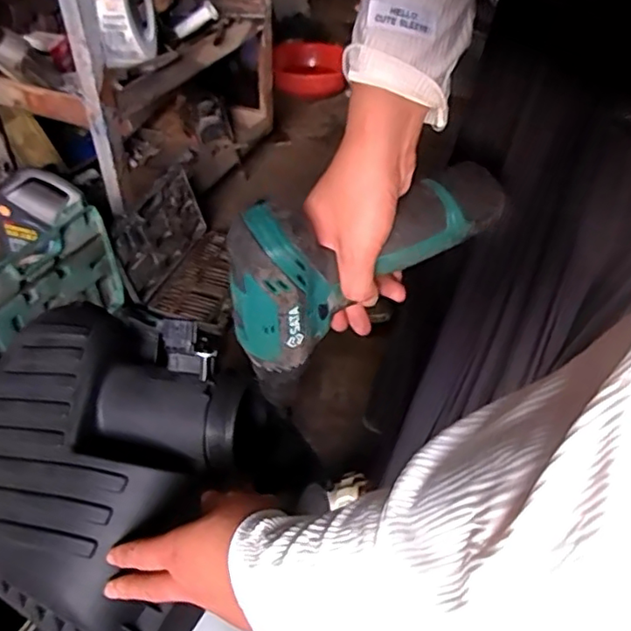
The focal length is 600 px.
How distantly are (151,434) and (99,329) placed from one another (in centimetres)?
10.1

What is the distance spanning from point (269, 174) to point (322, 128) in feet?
1.136

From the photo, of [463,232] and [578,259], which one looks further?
[578,259]

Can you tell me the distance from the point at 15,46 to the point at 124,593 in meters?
1.064

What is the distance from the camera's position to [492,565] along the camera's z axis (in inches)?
7.39

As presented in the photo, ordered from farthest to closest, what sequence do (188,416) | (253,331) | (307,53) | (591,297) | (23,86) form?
(307,53), (23,86), (591,297), (188,416), (253,331)

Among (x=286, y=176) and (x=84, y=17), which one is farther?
(x=286, y=176)

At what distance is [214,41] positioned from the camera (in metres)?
1.467

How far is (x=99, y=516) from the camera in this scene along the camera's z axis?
422 millimetres

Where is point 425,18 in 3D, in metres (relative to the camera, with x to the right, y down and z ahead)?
(0.063, -0.170, 0.348)

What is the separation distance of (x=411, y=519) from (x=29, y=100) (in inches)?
50.78

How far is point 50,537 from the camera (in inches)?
16.78

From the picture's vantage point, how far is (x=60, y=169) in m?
1.608

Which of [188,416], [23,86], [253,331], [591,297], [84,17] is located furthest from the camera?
[23,86]

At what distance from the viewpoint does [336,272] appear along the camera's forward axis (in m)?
0.395

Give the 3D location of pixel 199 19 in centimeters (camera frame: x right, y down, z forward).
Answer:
(-29.2, -74.6, 149.9)

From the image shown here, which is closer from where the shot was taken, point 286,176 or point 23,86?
point 23,86

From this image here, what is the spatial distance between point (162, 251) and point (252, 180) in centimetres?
52.2

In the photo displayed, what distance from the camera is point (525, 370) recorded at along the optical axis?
58.6 centimetres

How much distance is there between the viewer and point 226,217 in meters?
1.682

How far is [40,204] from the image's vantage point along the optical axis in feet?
4.188

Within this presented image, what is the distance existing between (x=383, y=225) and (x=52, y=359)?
289 millimetres

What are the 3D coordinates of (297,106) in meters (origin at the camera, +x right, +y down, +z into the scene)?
(-0.066, -0.768, 2.204)
